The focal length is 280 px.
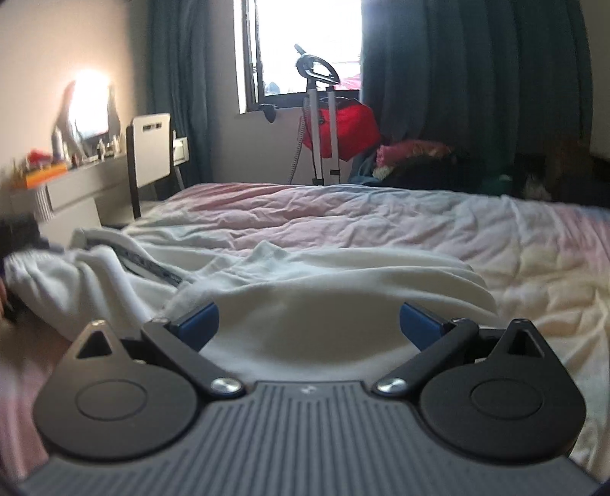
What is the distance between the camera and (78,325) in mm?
215

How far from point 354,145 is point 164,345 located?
1337 millimetres

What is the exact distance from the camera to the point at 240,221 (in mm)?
525

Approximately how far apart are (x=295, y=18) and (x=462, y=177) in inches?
57.37

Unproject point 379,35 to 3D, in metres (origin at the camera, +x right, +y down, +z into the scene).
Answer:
(0.384, -1.120, 1.234)

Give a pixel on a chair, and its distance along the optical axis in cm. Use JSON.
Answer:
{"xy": [151, 153], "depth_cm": 124.2}

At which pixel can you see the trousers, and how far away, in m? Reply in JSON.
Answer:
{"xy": [343, 282], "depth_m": 0.209}

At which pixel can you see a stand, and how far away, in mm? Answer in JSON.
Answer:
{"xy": [332, 127], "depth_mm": 1242}

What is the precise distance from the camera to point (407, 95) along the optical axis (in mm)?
1336

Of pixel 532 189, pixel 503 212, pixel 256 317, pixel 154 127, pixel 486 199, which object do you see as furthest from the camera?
pixel 154 127

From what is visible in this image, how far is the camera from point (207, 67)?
5.254 feet

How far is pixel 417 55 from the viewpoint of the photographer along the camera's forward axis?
4.024 ft

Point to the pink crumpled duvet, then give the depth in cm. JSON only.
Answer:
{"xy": [381, 221], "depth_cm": 49.8}

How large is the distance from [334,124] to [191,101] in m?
1.09

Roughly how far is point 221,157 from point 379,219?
5.323 feet

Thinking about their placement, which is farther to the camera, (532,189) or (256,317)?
(532,189)

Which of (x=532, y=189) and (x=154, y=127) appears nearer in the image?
(x=532, y=189)

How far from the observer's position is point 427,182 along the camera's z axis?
1.03 m

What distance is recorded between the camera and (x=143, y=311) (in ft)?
0.73

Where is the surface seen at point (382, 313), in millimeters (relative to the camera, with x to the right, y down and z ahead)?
(51, 53, 190)

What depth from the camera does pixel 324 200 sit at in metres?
0.60
